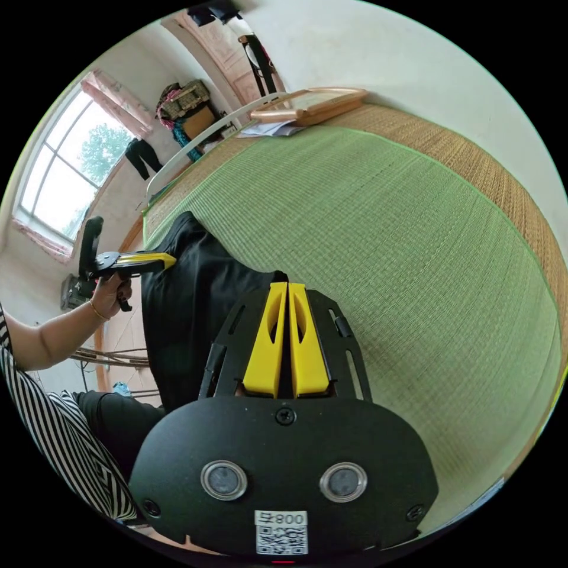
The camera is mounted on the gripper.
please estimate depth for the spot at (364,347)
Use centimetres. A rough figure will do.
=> About 23 centimetres
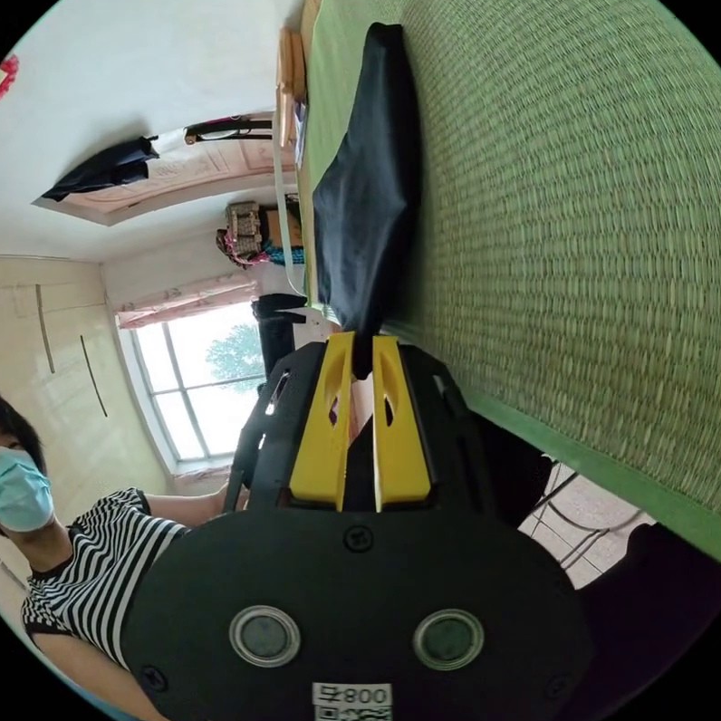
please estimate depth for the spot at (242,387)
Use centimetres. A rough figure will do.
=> About 459 centimetres
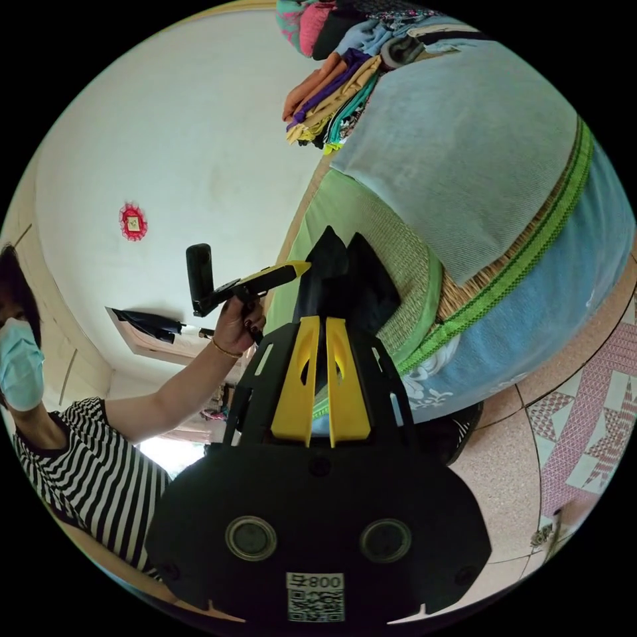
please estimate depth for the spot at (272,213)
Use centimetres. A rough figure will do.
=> About 124 centimetres
